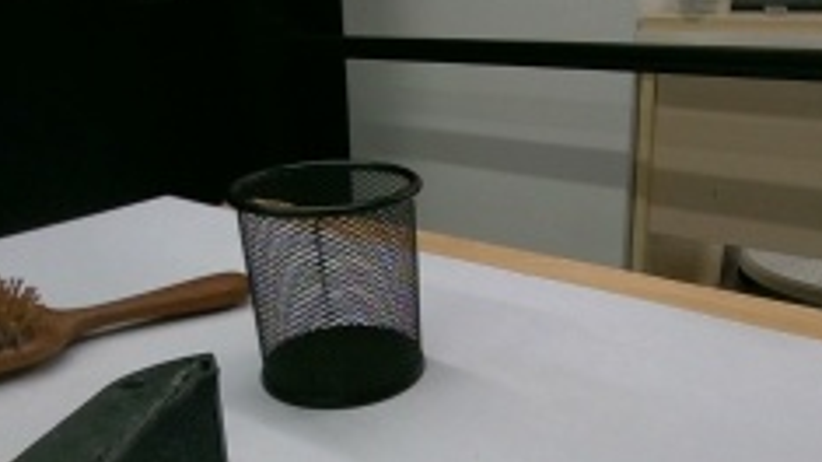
A ruler laid along the cup seen at (327, 211) would read about 12.4 cm.
The cup seen at (327, 211) is approximately 7.5 cm in width.
The estimated depth of the brush handle from the camera is 45.8 cm.
From the lens, the cup seen at (327, 211) is about 31.3 cm away.
The direct distance between the brush handle seen at (208, 295) and the cup seen at (327, 211) works out to 17.9 cm.
